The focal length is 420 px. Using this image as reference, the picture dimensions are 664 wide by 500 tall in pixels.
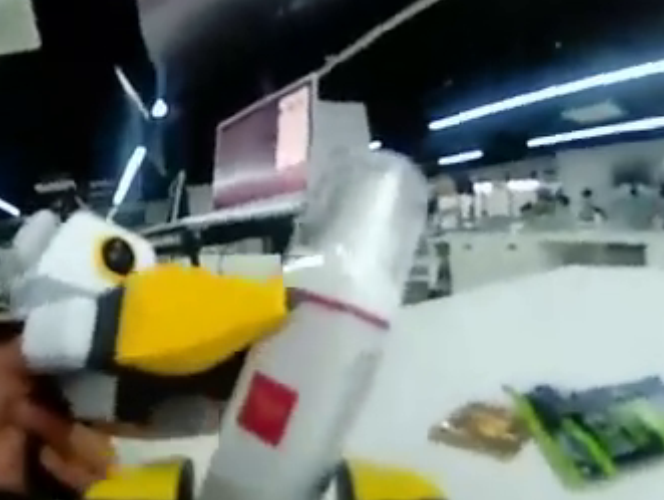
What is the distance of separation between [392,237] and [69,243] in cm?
16.2

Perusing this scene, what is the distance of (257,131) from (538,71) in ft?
14.475

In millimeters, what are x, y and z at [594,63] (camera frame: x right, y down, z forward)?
(2924, -2033, 3590)

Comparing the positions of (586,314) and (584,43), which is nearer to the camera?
(586,314)

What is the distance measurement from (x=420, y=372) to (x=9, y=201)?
6.332m

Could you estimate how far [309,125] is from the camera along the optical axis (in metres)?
0.728

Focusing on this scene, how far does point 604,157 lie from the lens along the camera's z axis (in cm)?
450.0

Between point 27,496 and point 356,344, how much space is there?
0.622 feet

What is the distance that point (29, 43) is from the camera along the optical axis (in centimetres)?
212.2

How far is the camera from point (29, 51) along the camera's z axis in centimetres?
243.8

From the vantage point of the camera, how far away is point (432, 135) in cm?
553.4

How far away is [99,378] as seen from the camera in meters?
0.121

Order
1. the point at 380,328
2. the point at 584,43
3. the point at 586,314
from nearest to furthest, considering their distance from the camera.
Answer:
the point at 380,328 < the point at 586,314 < the point at 584,43

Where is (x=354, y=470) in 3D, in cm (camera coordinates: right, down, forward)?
(0.8, 5.9, 10.2)

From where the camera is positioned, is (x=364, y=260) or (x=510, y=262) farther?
(x=510, y=262)

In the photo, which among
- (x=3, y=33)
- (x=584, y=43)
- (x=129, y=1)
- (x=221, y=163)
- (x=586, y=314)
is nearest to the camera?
(x=586, y=314)

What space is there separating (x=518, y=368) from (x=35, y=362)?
37.9 cm

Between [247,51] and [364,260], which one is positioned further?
[247,51]

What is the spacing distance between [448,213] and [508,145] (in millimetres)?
1329

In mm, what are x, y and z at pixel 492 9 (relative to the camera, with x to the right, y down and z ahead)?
(1475, -2095, 3061)

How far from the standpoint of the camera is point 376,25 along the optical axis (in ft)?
11.124

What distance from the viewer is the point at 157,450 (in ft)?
0.823

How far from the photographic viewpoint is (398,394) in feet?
1.102
